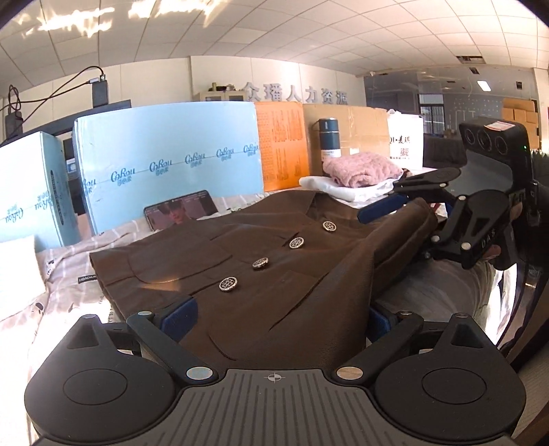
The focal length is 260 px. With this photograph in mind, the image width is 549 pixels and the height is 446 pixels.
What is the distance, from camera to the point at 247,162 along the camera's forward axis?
2.212 feet

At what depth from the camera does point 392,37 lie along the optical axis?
9.545ft

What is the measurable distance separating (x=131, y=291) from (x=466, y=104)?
6960 mm

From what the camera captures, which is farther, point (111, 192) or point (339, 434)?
point (111, 192)

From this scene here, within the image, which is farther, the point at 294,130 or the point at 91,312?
the point at 294,130

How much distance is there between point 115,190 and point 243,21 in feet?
11.344

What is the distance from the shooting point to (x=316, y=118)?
82.2cm

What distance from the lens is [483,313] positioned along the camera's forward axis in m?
0.269

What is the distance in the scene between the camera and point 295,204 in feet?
1.680

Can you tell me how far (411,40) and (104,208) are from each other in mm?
4777

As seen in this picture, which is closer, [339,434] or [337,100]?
[339,434]

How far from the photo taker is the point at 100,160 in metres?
0.402

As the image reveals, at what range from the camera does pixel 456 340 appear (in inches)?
2.94

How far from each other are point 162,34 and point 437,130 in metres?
6.115

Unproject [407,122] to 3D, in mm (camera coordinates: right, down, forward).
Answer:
(603, -524, 985)

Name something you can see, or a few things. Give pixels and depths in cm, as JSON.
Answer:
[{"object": "dark brown cloth vest", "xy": [275, 274], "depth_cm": 28.0}, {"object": "pink sweater", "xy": [360, 168], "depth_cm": 60.3}, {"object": "light blue carton", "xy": [165, 164], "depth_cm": 50.9}]

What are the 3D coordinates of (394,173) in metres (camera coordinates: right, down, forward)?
(0.316, -0.168, 0.618)

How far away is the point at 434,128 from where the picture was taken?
5.058m
